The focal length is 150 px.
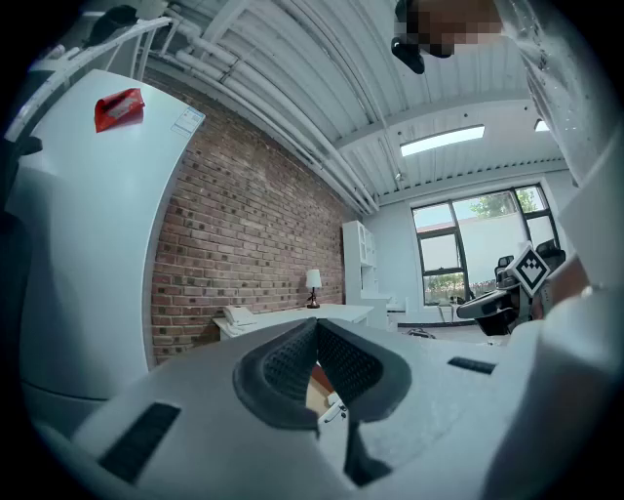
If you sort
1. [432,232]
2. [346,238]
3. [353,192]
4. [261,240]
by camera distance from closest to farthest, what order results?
1. [261,240]
2. [346,238]
3. [353,192]
4. [432,232]

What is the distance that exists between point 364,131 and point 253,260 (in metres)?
2.012

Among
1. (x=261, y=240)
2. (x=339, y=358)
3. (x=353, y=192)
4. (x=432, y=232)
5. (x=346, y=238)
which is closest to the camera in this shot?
(x=339, y=358)

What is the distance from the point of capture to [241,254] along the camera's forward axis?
101.7 centimetres

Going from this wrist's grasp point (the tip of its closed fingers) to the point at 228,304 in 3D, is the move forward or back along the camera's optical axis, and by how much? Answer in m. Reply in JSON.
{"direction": "forward", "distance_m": 0.769}

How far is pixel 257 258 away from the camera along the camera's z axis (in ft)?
3.690

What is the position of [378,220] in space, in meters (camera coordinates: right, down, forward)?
(1.486, -0.624, 3.178)

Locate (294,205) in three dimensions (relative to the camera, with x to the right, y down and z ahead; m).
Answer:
(-0.206, -0.459, 1.570)

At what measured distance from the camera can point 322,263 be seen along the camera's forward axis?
5.984ft

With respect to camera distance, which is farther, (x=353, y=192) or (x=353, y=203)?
(x=353, y=203)

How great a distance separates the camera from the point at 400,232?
2887 mm

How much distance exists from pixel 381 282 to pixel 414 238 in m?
1.150

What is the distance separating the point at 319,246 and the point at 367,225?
1946 millimetres

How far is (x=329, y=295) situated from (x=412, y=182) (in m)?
2.905

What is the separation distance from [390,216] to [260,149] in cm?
288.7

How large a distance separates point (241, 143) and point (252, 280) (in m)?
1.206

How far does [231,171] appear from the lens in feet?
3.298

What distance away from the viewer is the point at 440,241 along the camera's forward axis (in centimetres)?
262.1

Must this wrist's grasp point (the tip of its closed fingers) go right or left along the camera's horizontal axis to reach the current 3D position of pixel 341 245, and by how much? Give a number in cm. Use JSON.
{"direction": "right", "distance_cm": 44.2}

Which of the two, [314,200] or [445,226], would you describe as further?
[445,226]

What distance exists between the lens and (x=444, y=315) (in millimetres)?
2120

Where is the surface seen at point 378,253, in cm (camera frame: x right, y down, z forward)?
(140.5, 12.8, 302.7)

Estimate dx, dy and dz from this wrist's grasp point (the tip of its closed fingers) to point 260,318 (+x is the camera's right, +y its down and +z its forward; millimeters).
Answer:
(-368, 433, 804)

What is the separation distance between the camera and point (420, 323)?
230.6 cm

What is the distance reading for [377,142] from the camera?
1.849 metres

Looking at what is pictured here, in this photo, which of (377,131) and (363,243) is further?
(363,243)

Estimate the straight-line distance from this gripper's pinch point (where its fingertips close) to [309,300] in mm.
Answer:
1429
